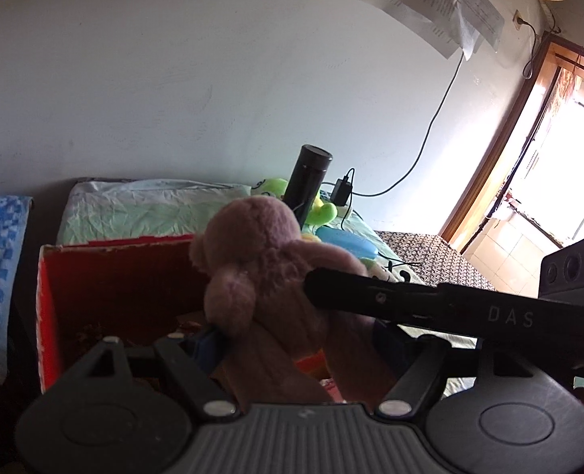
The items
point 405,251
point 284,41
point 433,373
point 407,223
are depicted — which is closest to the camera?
point 433,373

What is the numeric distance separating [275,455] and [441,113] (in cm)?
123.8

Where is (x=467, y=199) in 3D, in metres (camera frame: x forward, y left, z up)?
(1.487, -0.987, 0.221)

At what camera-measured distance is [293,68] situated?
657mm

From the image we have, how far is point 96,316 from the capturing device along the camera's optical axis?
273 mm

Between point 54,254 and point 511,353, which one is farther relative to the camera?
point 54,254

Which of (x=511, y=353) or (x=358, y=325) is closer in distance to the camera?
(x=511, y=353)

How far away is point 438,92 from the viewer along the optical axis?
924 millimetres

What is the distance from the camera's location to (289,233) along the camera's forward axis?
148mm

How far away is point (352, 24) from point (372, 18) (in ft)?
0.24

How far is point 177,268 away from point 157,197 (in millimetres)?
341

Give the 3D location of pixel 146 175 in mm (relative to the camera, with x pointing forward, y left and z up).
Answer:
(643, 346, 148)

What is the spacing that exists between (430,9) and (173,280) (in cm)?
60.6

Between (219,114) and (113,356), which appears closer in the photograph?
(113,356)

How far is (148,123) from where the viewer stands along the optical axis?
57.5 centimetres

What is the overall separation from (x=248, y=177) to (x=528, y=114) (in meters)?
1.65

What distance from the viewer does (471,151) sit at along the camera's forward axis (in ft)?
4.15

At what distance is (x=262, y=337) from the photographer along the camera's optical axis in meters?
0.12

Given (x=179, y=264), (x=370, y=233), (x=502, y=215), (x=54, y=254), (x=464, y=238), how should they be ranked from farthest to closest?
(x=502, y=215) → (x=464, y=238) → (x=370, y=233) → (x=179, y=264) → (x=54, y=254)

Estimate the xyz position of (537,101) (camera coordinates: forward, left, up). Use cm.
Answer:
(120.5, -144.5, 84.6)

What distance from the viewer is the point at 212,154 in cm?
70.4

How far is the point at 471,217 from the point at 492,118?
0.62 metres

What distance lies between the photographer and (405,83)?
0.84 metres
